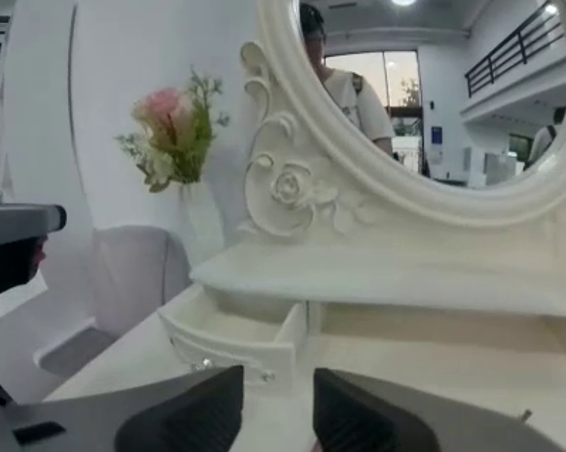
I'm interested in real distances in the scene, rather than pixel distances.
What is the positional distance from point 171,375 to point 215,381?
0.689ft

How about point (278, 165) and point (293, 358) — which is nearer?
point (293, 358)

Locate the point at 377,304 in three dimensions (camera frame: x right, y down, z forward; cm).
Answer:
(10.2, 8.2, 20.8)

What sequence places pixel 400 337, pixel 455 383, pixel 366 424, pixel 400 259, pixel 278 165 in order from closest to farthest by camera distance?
1. pixel 366 424
2. pixel 455 383
3. pixel 400 337
4. pixel 400 259
5. pixel 278 165

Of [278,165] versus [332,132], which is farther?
[278,165]

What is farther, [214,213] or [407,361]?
[214,213]

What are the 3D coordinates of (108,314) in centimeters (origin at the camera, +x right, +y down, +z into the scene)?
(-60.3, 28.3, 57.4)

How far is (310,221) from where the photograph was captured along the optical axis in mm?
320

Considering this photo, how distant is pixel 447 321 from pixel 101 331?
1.019 meters

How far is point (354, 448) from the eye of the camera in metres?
0.052

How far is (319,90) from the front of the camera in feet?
0.865

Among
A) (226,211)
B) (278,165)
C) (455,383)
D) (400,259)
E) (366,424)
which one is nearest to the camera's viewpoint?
(366,424)

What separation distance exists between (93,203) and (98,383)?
681 mm

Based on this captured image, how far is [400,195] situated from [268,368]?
25.4cm

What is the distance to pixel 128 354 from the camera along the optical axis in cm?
23.7

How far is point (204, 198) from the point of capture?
34.3 cm

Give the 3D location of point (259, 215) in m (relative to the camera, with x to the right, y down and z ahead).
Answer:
(-0.038, -0.018, 0.351)

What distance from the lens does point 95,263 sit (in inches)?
23.79

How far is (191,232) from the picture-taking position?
34.0 cm

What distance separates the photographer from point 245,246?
368 millimetres

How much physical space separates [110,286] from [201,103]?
646 mm

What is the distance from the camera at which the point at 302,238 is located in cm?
33.8

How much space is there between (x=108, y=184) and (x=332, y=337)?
28.65 inches
